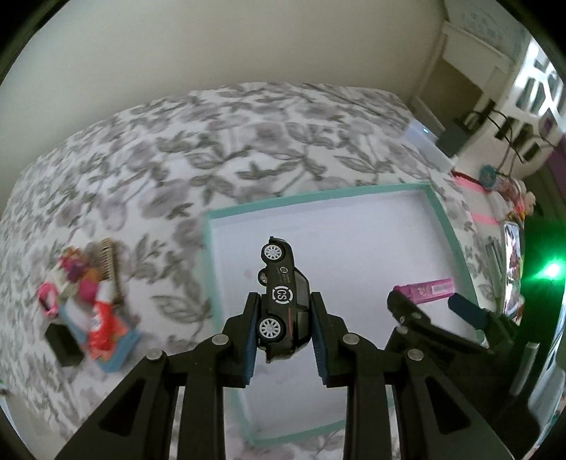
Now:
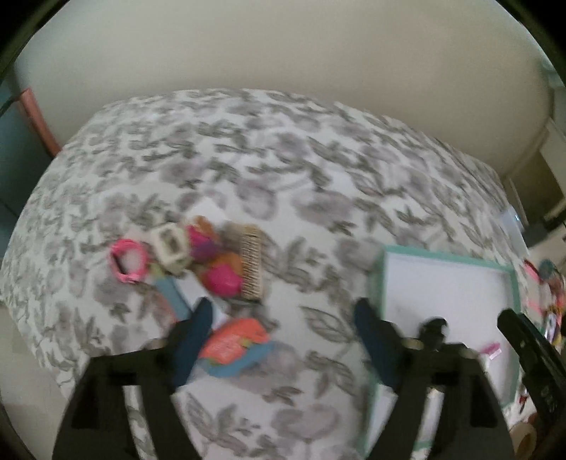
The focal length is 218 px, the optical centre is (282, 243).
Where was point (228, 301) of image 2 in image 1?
hidden
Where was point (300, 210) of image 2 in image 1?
[144, 209]
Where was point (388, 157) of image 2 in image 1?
[235, 122]
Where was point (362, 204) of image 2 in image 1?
[197, 181]
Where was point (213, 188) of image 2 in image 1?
[86, 219]
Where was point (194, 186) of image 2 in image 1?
[76, 222]
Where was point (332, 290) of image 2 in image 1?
[174, 273]
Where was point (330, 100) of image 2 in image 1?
[186, 92]
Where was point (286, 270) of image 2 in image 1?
[136, 268]
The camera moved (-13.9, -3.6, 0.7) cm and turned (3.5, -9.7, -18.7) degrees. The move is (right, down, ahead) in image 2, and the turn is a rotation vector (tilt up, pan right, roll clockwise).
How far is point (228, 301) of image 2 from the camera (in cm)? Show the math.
Match in image 1: hidden, so can't triangulate
Depth: about 21.4 cm
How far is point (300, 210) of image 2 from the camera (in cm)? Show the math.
Match in image 1: (144, 209)
Lens distortion: too large to triangulate
Depth: about 26.4 cm
